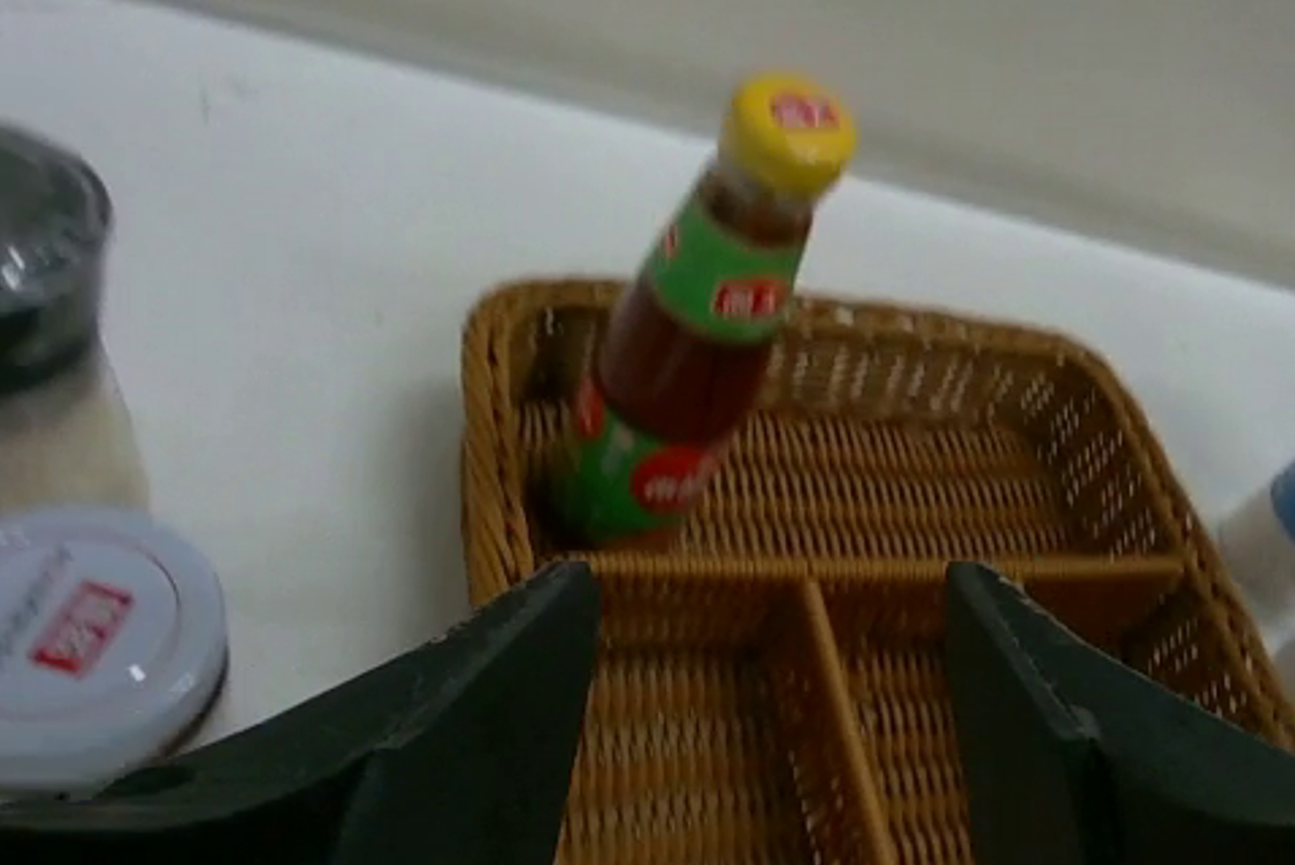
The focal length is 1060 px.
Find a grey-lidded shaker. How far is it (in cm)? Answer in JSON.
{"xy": [20, 318], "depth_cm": 22.9}
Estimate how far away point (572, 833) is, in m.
0.321
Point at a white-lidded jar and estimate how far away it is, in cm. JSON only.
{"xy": [77, 644], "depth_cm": 22.1}
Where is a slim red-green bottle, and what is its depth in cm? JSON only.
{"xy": [684, 332], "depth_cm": 29.3}
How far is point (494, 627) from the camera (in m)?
0.115
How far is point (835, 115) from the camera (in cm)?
26.3
